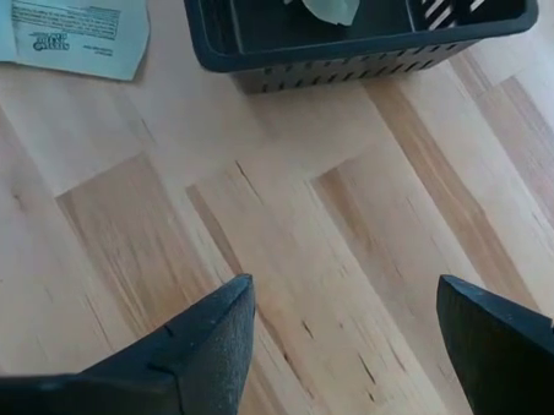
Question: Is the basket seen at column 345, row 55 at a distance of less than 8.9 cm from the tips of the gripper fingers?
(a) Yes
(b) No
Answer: a

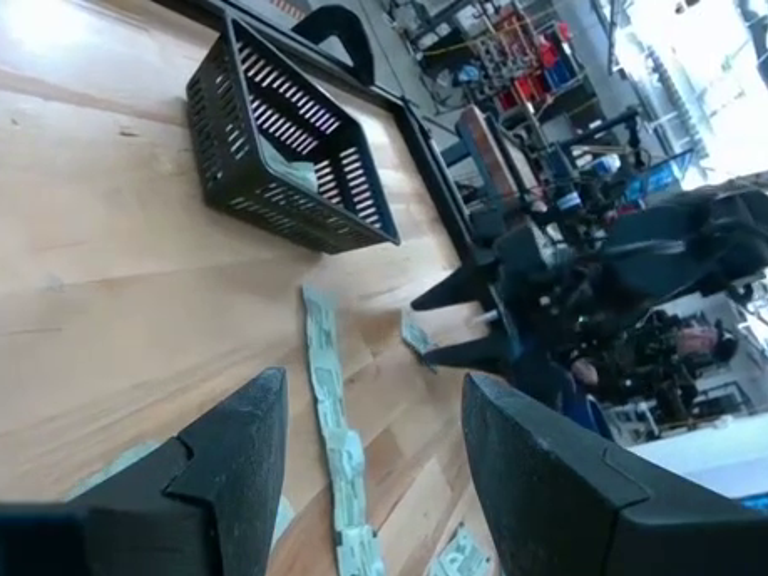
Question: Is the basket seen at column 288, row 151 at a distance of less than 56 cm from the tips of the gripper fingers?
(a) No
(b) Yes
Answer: b

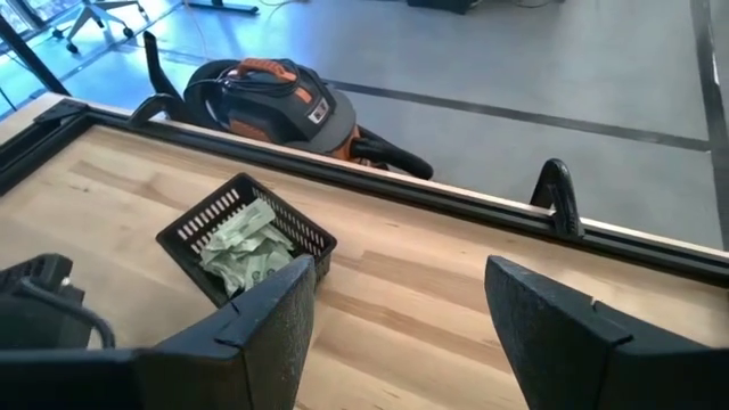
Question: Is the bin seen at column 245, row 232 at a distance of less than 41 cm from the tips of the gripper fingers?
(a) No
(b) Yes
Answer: b

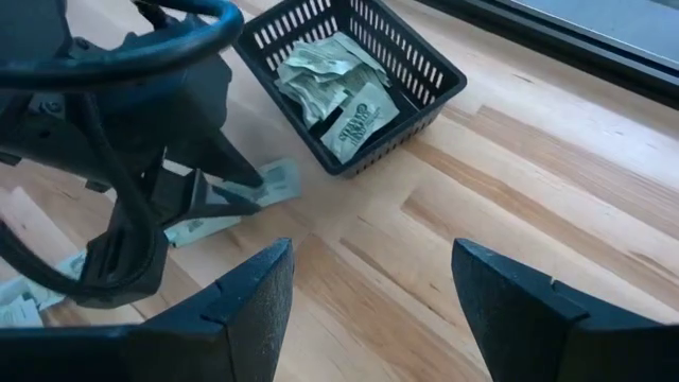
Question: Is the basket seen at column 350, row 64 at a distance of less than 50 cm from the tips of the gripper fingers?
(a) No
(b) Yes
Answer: b

